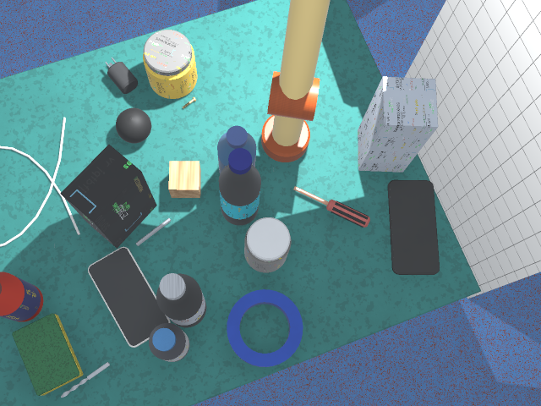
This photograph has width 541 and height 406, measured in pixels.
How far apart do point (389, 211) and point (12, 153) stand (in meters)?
0.620

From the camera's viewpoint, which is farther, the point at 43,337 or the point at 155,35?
the point at 155,35

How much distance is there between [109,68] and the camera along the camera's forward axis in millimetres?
1055

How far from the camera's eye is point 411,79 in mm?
891

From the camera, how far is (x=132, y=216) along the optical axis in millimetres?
958

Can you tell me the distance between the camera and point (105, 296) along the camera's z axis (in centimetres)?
97.6

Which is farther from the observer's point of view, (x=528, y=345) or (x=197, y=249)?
(x=528, y=345)

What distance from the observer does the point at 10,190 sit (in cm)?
102.2

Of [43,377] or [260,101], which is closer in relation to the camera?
[43,377]

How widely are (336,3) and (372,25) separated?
1.063 m

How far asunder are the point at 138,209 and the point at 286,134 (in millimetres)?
252

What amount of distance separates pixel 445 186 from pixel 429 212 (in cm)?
79.8

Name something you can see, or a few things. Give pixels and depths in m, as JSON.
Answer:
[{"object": "screwdriver", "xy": [341, 210], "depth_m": 1.020}, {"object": "charger", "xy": [122, 77], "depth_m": 1.050}]

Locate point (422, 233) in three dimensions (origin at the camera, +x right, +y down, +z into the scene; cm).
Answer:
(24.4, 4.8, 102.7)

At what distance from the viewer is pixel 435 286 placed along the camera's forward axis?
1.013 metres

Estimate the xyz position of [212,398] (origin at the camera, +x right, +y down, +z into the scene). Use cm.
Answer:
(-16.3, 55.2, 180.4)

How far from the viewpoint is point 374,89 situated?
1102mm

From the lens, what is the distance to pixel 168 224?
40.14 inches
